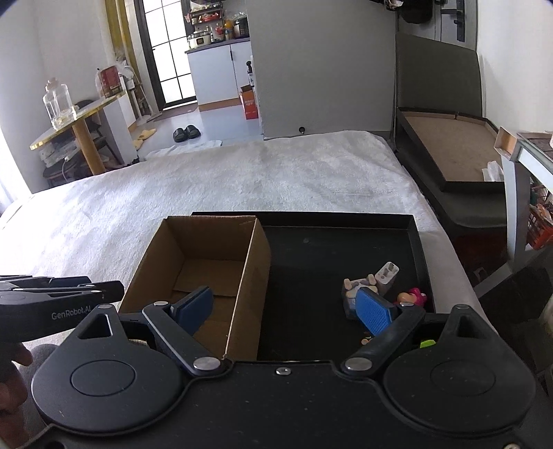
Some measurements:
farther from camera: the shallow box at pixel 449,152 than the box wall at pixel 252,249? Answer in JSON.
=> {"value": true}
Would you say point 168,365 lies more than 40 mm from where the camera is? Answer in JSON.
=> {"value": true}
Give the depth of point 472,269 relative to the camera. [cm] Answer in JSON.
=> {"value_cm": 59.5}
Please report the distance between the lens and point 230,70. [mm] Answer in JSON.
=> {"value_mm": 2245}
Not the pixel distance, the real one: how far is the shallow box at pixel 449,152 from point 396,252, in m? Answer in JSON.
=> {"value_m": 0.424}
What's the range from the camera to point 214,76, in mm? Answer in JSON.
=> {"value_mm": 2278}
